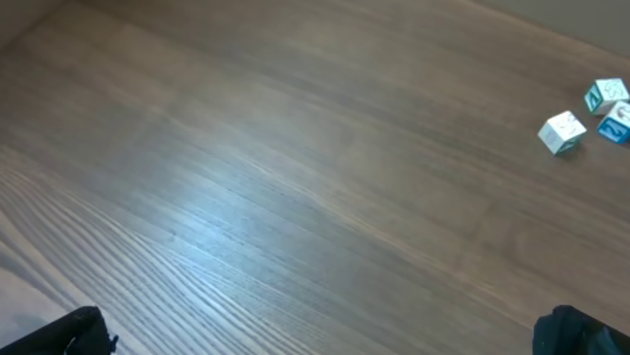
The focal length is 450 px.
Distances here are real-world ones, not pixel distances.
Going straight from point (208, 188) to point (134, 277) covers 4.5 inches.
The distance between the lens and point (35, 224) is 18.9 inches.
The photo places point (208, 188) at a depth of 19.3 inches.
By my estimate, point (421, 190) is 18.9 inches from the camera.
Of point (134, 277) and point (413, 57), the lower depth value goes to point (134, 277).
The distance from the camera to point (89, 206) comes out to 19.1 inches.
